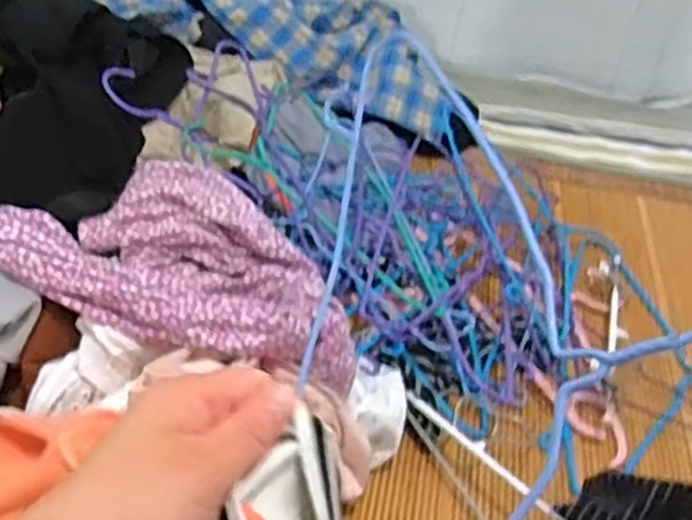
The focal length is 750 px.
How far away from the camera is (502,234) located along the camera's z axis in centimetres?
100.0

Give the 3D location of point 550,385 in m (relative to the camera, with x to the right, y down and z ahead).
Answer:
(0.213, 0.132, 0.804)

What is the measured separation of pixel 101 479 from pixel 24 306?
37.9 centimetres

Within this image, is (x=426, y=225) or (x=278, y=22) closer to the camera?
(x=426, y=225)

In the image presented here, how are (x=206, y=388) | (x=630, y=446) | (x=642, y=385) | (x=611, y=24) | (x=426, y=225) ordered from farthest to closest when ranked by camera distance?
(x=611, y=24) → (x=426, y=225) → (x=642, y=385) → (x=630, y=446) → (x=206, y=388)

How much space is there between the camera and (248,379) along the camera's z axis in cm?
31.3

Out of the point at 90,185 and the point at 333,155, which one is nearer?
the point at 90,185

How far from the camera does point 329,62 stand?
1.117 metres

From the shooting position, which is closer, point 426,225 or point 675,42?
point 426,225

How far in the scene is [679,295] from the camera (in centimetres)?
101.5

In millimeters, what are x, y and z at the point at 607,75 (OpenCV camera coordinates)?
(494, -348, 1474)

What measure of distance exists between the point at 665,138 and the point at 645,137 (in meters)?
0.034

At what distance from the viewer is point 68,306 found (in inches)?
23.36

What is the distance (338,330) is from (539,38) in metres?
1.021

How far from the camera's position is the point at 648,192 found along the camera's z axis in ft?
3.929

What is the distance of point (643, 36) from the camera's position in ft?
4.730

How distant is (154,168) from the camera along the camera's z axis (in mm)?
719

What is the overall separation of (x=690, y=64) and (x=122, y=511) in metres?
1.479

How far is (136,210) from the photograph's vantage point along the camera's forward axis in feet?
2.140

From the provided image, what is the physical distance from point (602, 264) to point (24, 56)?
27.50 inches

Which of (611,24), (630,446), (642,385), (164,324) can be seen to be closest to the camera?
(164,324)

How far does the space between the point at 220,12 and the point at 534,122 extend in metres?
0.582

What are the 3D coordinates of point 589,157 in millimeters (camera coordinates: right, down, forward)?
(391, -165, 1251)
